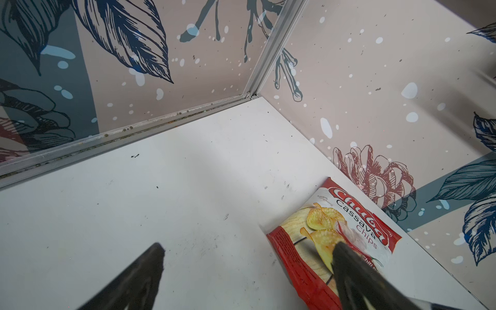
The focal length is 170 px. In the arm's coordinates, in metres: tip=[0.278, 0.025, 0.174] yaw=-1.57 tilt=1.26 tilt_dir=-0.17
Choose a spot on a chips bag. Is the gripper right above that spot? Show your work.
Chips bag: pixel (331, 220)
Where the gripper would land: (180, 292)
Offset right in the picture ≈ 0.230 m
Offset up in the picture ≈ 0.100 m
Picture right, in the arm's axes = (cos(yaw), sin(yaw)) = (cos(-1.57), sin(-1.57)) = (0.001, -1.000)
Picture up, in the arm's axes = (-sin(yaw), cos(yaw)) = (1.000, 0.001)
Move = offset right * picture right + offset up * picture up = 0.230 * (0.001, -1.000) + 0.100 * (1.000, 0.001) = (0.100, -0.230) m
Goal = tip + move = (0.278, 0.025) + (0.100, -0.230) = (0.378, -0.205) m
Distance to move = sqrt(0.100^2 + (-0.230)^2) = 0.251 m
Lined up (within 0.02 m)? 0.251 >= 0.02, so no
